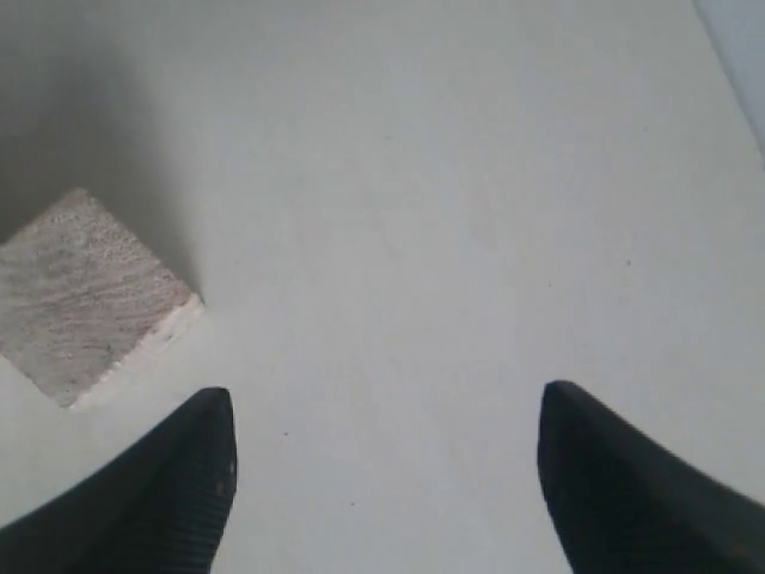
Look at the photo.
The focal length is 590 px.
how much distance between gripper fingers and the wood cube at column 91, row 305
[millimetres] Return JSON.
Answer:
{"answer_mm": 107}
